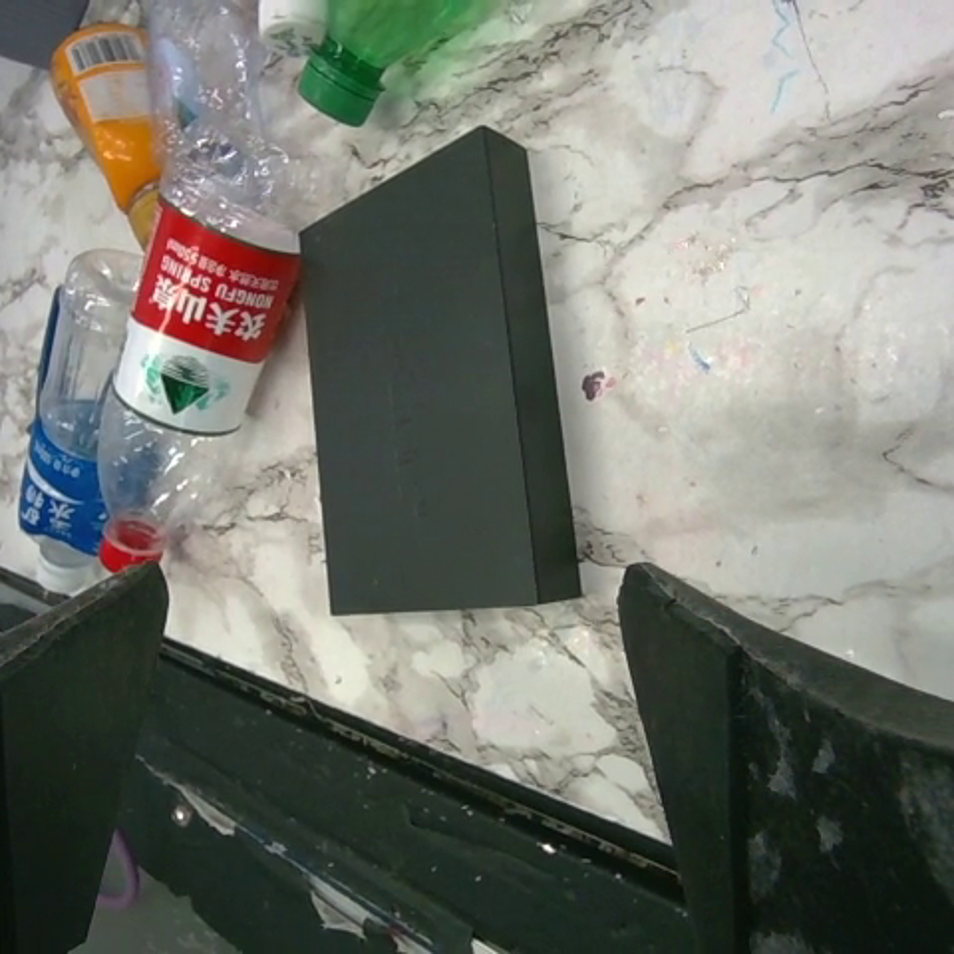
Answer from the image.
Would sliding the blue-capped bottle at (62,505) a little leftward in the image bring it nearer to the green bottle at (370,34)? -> no
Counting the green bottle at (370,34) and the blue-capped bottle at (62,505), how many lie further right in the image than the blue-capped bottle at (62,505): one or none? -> one
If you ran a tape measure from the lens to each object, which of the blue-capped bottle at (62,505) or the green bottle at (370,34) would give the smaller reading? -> the green bottle
